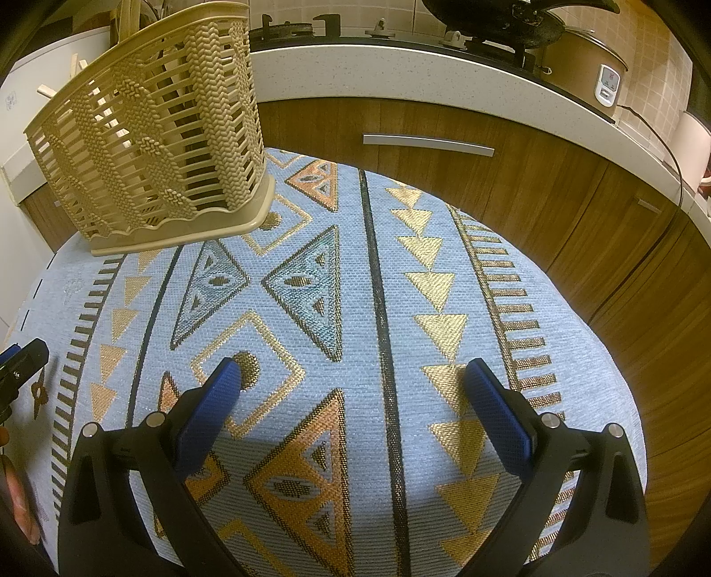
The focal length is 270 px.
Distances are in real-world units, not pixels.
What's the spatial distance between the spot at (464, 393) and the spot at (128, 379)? 17.4 cm
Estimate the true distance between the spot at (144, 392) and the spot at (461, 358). 16.1 cm
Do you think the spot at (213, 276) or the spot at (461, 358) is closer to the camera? the spot at (461, 358)
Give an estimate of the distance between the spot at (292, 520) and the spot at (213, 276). 13.5 cm
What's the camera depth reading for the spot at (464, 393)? 11.1 cm
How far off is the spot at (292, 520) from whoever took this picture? 7.7 cm
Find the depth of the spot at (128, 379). 10.6 cm
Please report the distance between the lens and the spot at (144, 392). 10.3 cm
